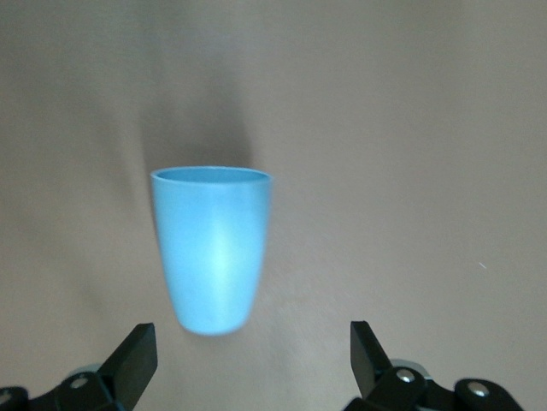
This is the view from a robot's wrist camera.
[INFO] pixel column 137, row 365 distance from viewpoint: 12.9 cm
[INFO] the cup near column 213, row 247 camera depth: 20.7 cm
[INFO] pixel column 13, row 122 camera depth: 22.5 cm
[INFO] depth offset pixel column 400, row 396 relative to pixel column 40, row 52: -12.8 cm
